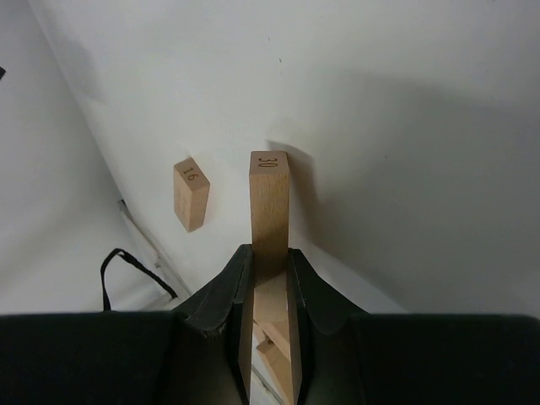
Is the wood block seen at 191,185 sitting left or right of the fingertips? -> left
